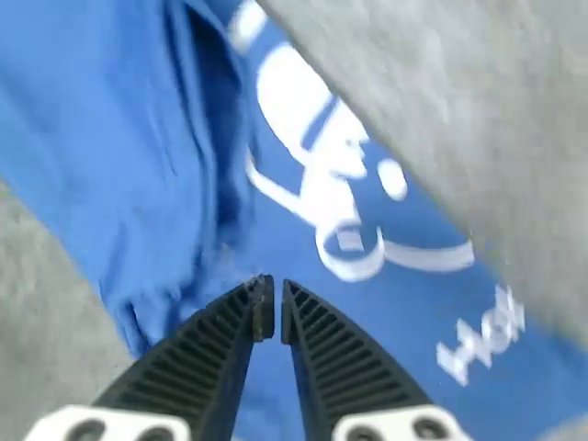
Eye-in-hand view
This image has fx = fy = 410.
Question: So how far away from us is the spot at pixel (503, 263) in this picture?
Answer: 18.4 cm

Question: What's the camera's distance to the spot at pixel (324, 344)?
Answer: 10.2 cm

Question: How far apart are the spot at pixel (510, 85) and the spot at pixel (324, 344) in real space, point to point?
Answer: 12.6 cm

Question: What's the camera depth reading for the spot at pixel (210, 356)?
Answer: 9.5 cm

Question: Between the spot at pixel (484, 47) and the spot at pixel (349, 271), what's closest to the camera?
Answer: the spot at pixel (484, 47)

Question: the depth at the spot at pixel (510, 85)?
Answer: 16.1 cm

